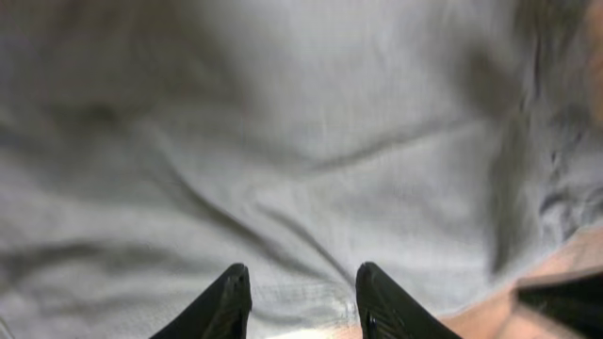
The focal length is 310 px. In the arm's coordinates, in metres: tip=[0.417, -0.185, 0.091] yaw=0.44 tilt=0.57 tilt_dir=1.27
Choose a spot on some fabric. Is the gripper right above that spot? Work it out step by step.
Fabric: at (304, 137)
Spot straight below the gripper: (237, 217)
Offset right in the picture ≈ 0.043 m
Offset up in the picture ≈ 0.049 m
Picture right, in the arm's axes = (cos(yaw), sin(yaw)) = (cos(0.44), sin(0.44)) = (0.905, 0.426)
Picture up, in the arm's axes = (-sin(yaw), cos(yaw)) = (-0.426, 0.905)
Move = offset right × picture right + offset up × picture up = 0.043 × (0.905, 0.426) + 0.049 × (-0.426, 0.905) = (0.018, 0.063) m
Goal = tip + move = (0.417, -0.185) + (0.018, 0.063) = (0.435, -0.122) m
Distance to move = √(0.018² + 0.063²) = 0.066 m
Lined up (within 0.02 m)? 0.066 ≥ 0.02, so no
